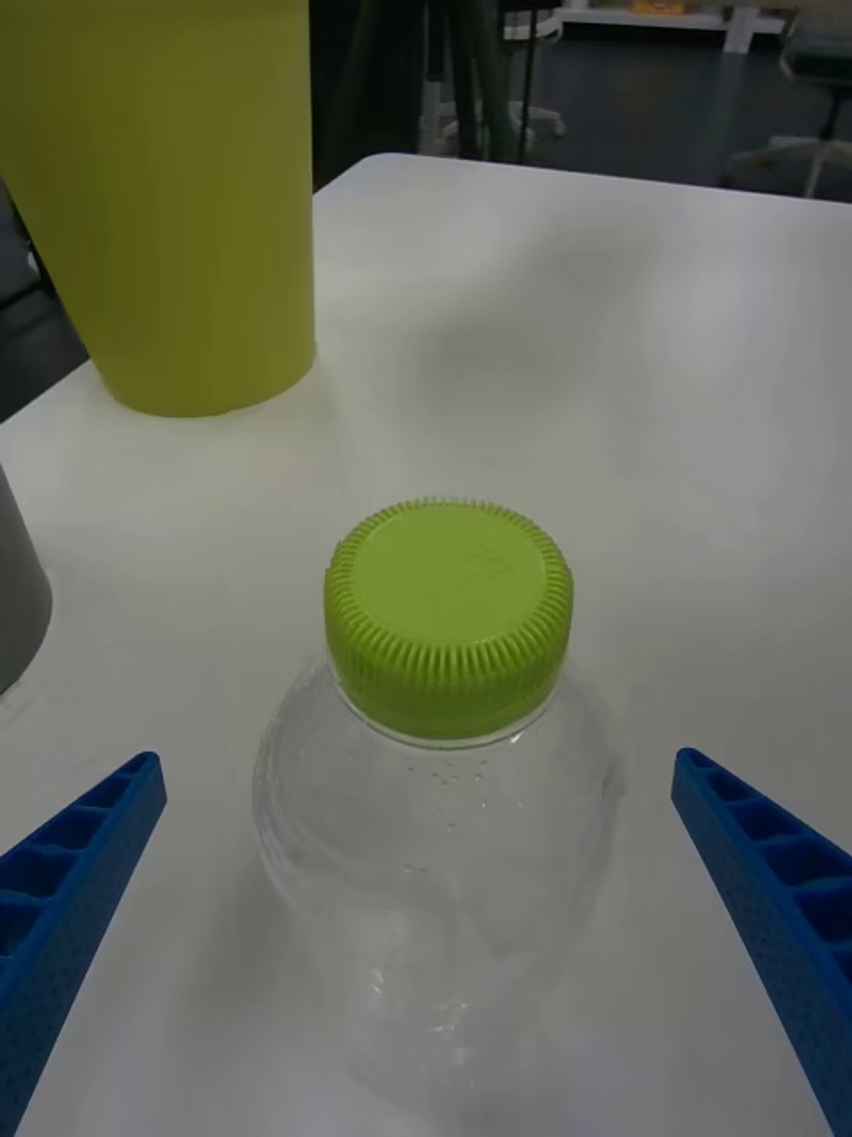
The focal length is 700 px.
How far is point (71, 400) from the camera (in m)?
0.484
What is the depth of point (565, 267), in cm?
64.0
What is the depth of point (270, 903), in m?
0.252
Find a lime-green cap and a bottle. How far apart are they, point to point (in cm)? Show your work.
Lime-green cap: at (412, 617), depth ~ 8.0 cm
Bottle: at (442, 819), depth ~ 9.7 cm
Offset across the image ~ 3.0 cm
Depth offset = 9.7 - 8.0 = 1.7 cm
Distance = sqrt(offset across the image**2 + depth offset**2) = sqrt(3.0**2 + 1.7**2) = 3.4 cm
